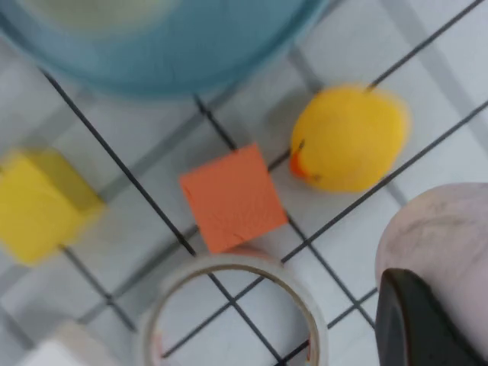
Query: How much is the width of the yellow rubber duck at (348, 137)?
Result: ~0.048 m
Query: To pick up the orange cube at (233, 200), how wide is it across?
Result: ~0.038 m
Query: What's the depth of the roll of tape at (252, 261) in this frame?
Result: ~0.227 m
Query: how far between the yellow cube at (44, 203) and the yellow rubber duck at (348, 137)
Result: ~0.137 m
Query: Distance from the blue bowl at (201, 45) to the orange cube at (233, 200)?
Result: ~0.083 m
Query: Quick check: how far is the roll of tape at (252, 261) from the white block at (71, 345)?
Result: ~0.095 m
